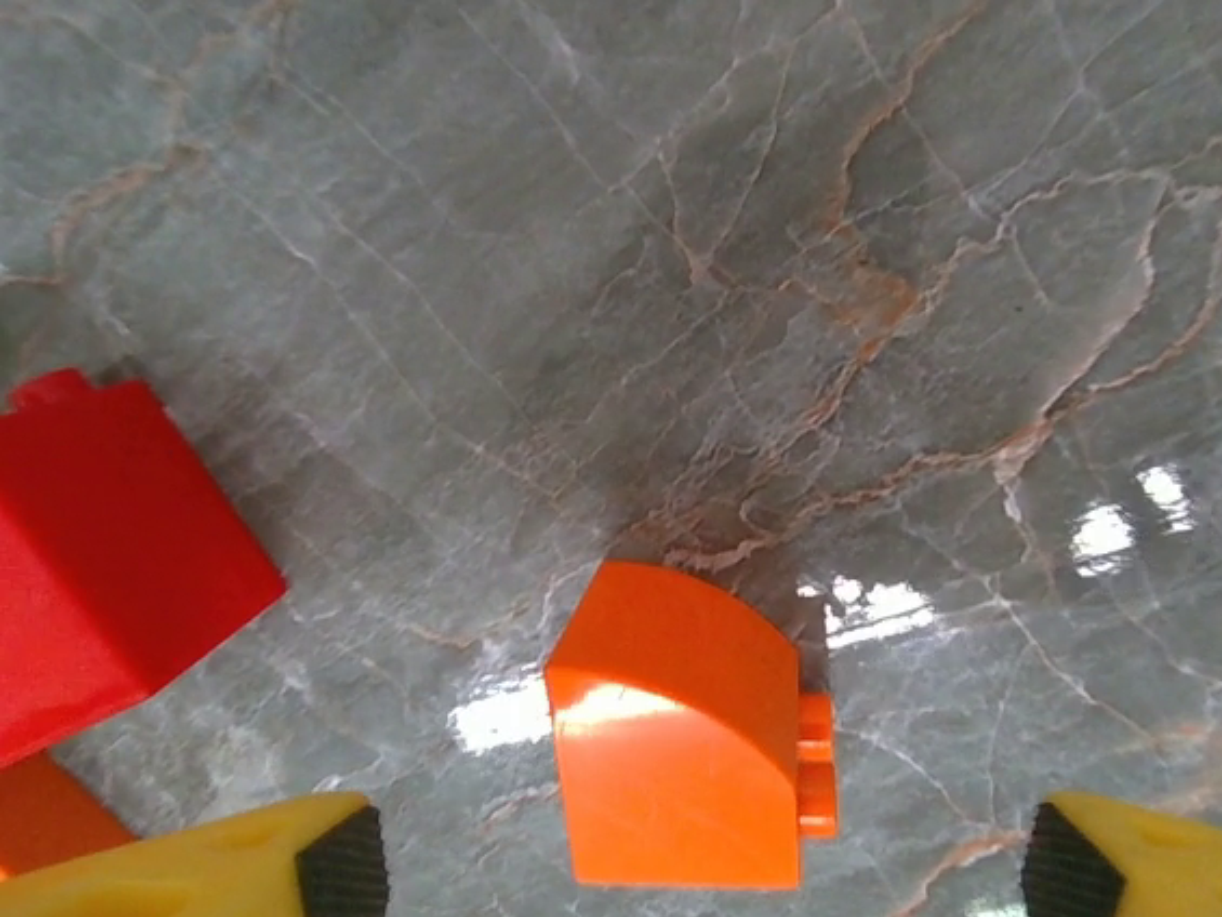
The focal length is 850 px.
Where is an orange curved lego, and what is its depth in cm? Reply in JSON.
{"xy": [684, 725], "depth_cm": 9.7}
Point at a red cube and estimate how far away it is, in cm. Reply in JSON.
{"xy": [98, 552], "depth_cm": 10.5}
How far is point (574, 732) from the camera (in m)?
0.099
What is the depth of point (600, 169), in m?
0.107
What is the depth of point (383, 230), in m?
0.113
